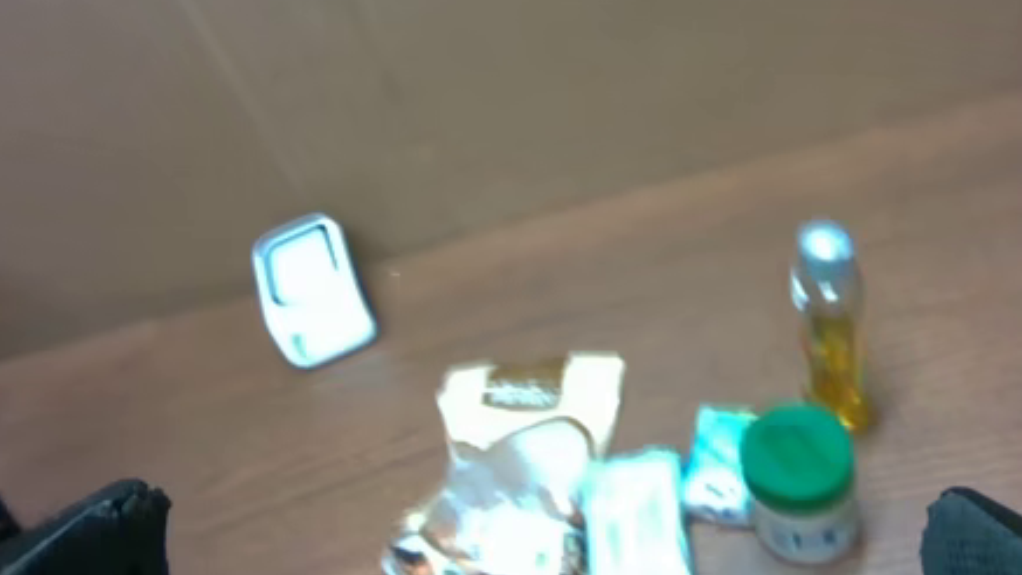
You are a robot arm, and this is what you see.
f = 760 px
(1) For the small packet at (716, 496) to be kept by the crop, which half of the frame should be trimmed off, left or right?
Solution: left
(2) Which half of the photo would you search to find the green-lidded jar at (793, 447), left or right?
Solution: right
